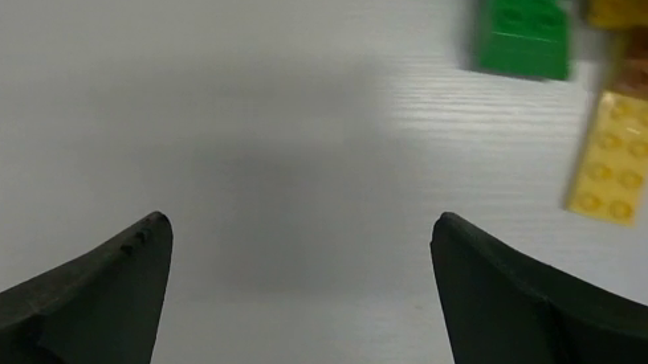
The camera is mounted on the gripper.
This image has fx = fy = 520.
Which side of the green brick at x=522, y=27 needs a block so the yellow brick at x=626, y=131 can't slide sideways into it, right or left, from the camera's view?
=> Right
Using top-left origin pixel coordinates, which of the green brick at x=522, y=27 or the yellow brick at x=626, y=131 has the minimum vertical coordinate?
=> The green brick
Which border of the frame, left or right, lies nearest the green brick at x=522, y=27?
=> Right
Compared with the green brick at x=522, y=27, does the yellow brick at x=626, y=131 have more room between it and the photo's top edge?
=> Yes
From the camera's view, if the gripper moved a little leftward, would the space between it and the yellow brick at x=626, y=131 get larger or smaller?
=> Larger
